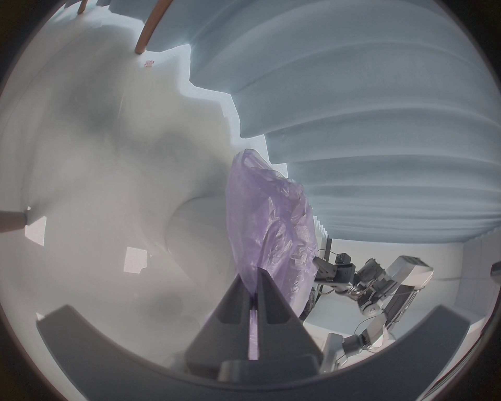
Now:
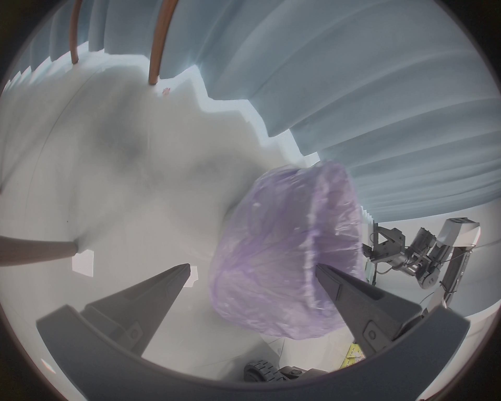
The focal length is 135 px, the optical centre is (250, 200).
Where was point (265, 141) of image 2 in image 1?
[236, 140]
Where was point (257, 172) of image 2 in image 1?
[221, 170]
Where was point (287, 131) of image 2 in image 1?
[261, 136]
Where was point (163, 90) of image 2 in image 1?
[146, 62]
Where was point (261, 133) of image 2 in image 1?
[235, 131]
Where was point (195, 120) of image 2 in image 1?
[168, 102]
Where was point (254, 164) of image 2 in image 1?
[218, 162]
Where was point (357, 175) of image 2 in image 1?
[319, 193]
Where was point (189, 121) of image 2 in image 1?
[161, 101]
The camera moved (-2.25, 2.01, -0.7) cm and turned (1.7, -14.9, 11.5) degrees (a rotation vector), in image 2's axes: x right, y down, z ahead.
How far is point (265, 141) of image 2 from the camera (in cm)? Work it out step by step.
Same point in image 1: (236, 140)
Lens distortion: small
Corrected for the turn = (236, 140) rotated by (-1.7, 14.9, -11.5) degrees = (260, 145)
Disparity in x = 260 − 265 = -5 px, too small to triangulate
Depth ≈ 44.3 cm
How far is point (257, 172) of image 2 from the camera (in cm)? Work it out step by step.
Same point in image 1: (221, 170)
Lens distortion: small
Corrected for the turn = (221, 170) rotated by (-1.7, 14.9, -11.5) degrees = (252, 178)
Disparity in y = 178 − 172 = 6 px, too small to triangulate
Depth ≈ 40.5 cm
